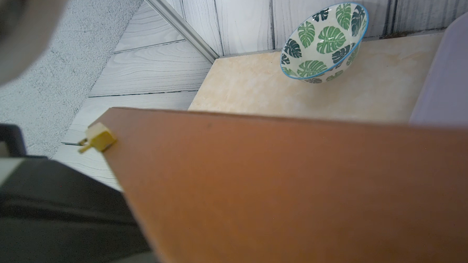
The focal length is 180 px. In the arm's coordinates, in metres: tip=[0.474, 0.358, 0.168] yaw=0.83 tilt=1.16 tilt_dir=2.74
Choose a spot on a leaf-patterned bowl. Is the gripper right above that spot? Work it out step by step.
Leaf-patterned bowl: at (324, 41)
Going straight down, the gripper lands at: (330, 249)
Error right in the picture ~ 0.069 m (as if seen from straight overhead; perspective puts the point's pixel left of the landing spot)
Error up in the picture ~ 0.271 m
Picture right, in the arm's axes = (cos(yaw), sin(yaw)) = (cos(0.83), sin(0.83)) = (0.675, 0.738)
Picture up, in the arm's axes = (-sin(yaw), cos(yaw)) = (-0.738, 0.675)
Move = error right * picture right + error up * picture up = 0.069 * (0.675, 0.738) + 0.271 * (-0.738, 0.675) = (-0.153, 0.234) m
New position = tip + move = (0.474, 0.358) + (-0.153, 0.234) = (0.321, 0.592) m
Length of the move = sqrt((-0.153)**2 + 0.234**2) = 0.280 m
Lined up (within 0.02 m)? 0.280 >= 0.02, so no
